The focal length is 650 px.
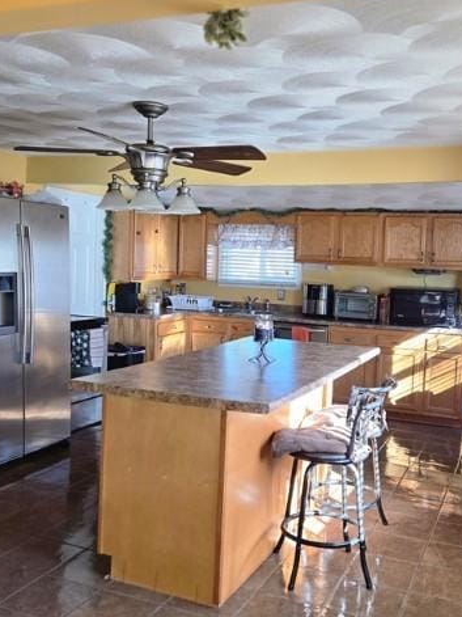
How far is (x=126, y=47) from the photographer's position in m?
2.46

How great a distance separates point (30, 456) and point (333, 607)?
2.66 metres

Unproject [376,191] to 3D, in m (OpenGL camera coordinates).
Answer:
(1.23, 0.98, -5.42)

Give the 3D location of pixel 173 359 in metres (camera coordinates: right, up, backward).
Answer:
(-0.32, -0.28, -3.63)

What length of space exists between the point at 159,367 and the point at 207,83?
1417 millimetres

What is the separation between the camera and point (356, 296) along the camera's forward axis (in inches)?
261

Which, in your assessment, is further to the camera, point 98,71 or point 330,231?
point 330,231

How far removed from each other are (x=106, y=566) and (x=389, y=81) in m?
2.58

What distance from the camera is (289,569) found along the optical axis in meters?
3.15

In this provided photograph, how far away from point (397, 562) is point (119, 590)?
1362mm

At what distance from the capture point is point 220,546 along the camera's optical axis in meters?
2.77

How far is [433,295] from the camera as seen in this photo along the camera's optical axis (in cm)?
622

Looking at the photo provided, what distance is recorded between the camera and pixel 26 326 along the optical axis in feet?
14.7

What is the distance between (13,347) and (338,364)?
222cm

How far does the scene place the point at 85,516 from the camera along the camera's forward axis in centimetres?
371

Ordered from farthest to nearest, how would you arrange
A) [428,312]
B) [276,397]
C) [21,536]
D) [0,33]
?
[428,312], [21,536], [276,397], [0,33]

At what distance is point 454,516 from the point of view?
3.81 meters

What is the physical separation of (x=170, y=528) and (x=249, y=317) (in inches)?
162

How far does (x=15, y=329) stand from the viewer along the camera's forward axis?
4.44 meters

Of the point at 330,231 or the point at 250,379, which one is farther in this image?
the point at 330,231

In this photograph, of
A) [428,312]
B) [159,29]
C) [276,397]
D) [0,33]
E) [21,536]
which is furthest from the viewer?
[428,312]

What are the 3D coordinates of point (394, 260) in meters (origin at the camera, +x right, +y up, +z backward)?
(1.63, 0.48, -6.40)
